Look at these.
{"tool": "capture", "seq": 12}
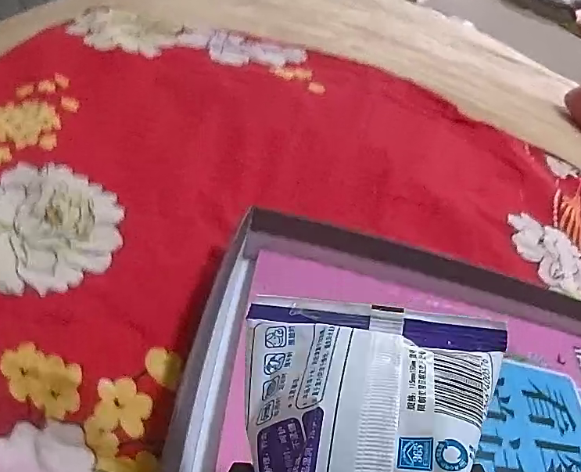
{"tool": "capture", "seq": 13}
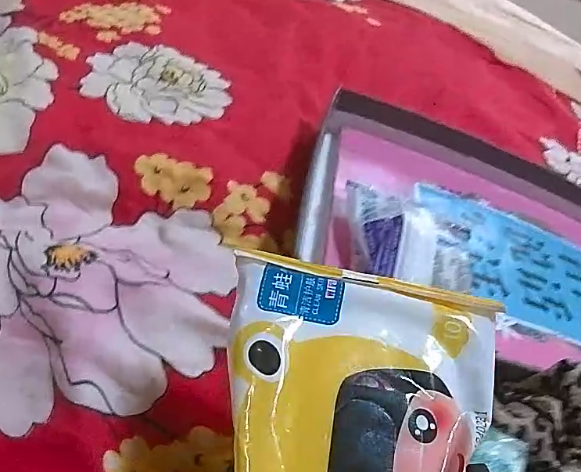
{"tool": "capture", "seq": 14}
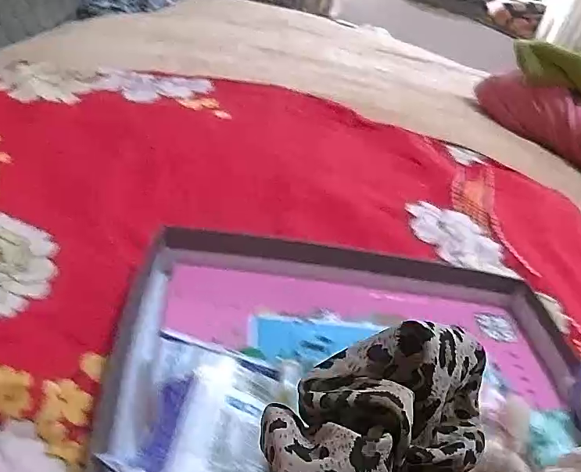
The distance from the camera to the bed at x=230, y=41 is 959 millimeters.
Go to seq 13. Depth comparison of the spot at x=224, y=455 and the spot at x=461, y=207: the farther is the spot at x=461, y=207.
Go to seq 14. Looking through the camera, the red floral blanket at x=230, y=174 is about 452 millimeters away.
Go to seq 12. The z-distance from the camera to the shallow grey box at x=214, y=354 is 223 millimeters.
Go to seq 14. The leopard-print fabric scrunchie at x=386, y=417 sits 94 millimeters from the camera.
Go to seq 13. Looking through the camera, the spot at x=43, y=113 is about 253 millimeters away.
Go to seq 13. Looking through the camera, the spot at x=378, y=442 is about 101 millimeters away.
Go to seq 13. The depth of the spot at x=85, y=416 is 140 millimeters.
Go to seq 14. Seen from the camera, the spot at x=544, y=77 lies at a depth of 938 millimeters.
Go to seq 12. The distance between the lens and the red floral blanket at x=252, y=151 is 384 millimeters.
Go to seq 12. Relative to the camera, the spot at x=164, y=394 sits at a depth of 204 millimeters.
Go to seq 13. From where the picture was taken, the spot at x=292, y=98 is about 356 millimeters away.
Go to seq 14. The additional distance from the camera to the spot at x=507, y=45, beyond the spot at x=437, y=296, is 2302 millimeters.
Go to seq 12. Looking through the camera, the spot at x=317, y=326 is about 129 millimeters away.
